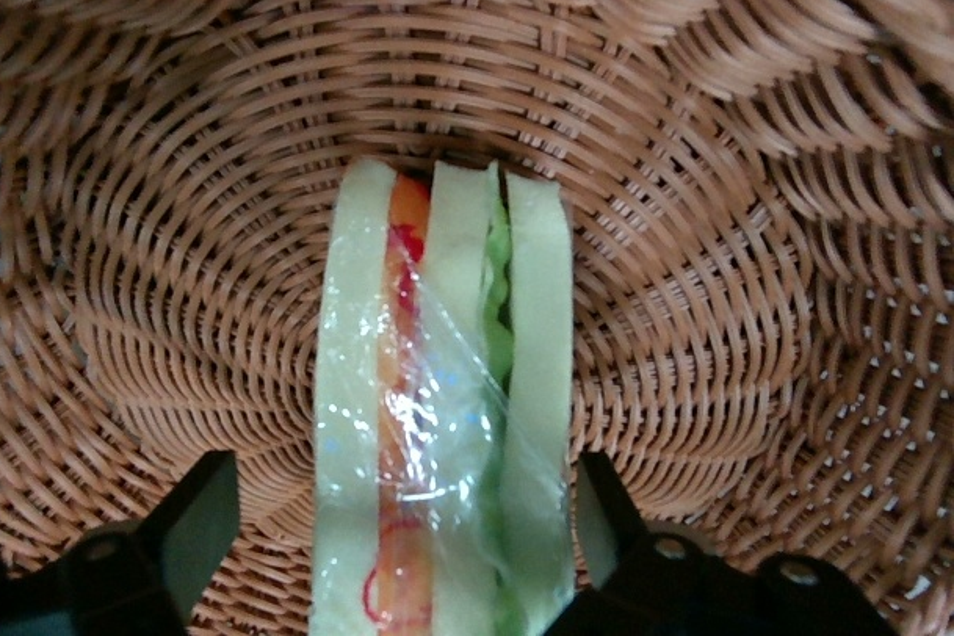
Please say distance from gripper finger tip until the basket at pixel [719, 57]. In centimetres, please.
The gap is 12.1 cm.

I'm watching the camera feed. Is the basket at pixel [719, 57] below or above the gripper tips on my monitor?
The basket at pixel [719, 57] appears above the gripper tips in the 2D image.

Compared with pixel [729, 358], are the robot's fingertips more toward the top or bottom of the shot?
The robot's fingertips are closer to the bottom edge than pixel [729, 358].

